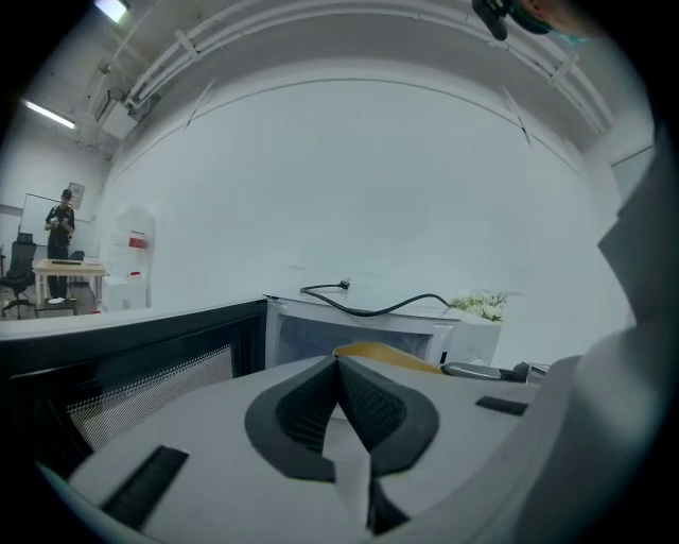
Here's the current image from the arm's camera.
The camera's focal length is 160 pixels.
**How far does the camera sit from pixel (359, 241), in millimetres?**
579 mm.

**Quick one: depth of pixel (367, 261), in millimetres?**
572 mm.

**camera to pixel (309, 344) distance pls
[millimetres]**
512 mm.

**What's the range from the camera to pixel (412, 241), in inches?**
21.9 in.

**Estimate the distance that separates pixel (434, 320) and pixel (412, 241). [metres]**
0.377 m.

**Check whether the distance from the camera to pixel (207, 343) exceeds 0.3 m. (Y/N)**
N.

